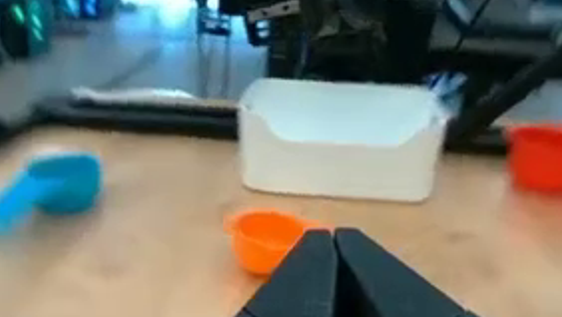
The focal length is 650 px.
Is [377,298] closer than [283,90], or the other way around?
[377,298]

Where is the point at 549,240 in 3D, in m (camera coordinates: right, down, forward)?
(0.226, 0.069, 0.546)

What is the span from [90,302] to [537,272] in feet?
1.079

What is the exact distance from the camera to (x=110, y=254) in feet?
1.631

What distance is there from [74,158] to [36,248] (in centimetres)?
11.5

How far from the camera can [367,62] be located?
738 millimetres

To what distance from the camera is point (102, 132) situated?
0.779 m

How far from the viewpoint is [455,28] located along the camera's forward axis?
3.684 ft

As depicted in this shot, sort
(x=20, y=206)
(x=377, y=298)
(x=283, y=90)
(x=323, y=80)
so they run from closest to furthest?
1. (x=377, y=298)
2. (x=20, y=206)
3. (x=283, y=90)
4. (x=323, y=80)

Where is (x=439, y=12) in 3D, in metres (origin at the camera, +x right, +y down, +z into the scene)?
(0.285, -0.262, 1.162)

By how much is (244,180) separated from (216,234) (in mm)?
102

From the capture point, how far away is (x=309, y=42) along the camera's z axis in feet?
2.412

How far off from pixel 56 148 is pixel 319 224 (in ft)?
1.089

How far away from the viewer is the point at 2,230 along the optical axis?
49.3 centimetres

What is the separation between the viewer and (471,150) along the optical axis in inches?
29.59

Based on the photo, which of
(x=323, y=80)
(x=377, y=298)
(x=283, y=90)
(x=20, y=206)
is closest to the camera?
(x=377, y=298)

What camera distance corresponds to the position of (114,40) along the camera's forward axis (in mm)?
5110

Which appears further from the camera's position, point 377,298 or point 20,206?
point 20,206

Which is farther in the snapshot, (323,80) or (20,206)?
(323,80)

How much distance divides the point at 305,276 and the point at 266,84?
61.1 cm

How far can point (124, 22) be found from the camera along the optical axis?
503.7 centimetres

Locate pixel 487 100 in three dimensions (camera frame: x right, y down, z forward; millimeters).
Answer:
(237, -66, 742)

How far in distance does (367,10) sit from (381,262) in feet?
1.598
